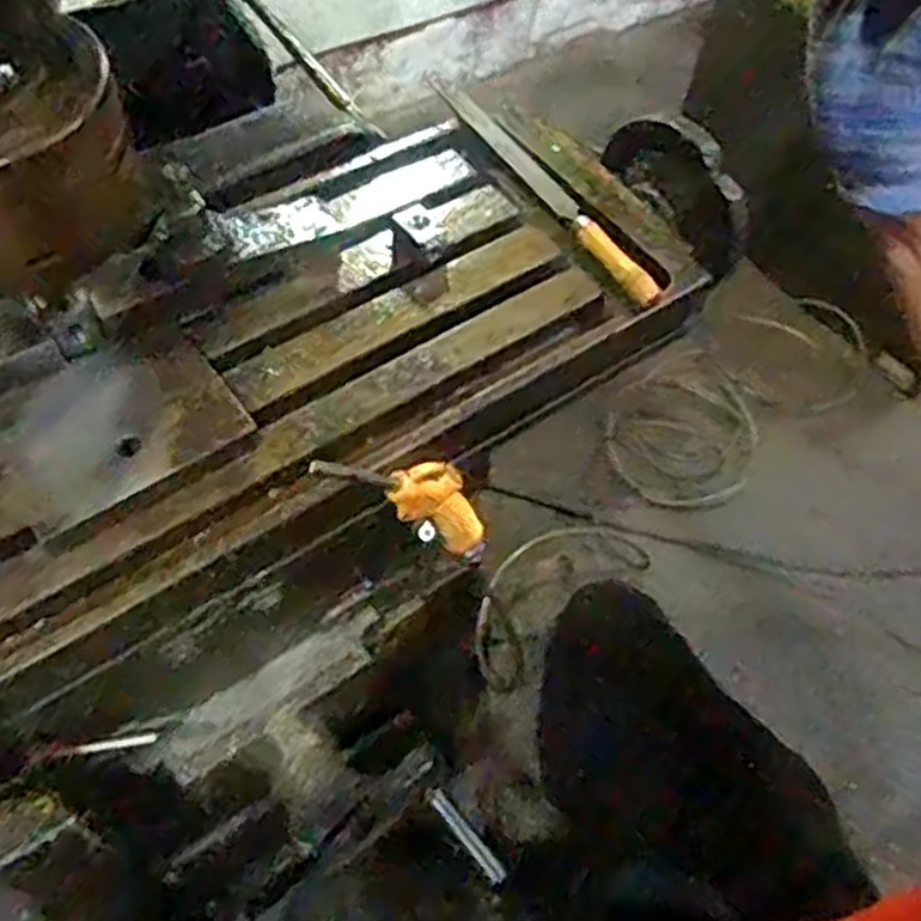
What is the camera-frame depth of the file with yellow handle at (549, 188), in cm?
65.4
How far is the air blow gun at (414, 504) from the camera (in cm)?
56.8
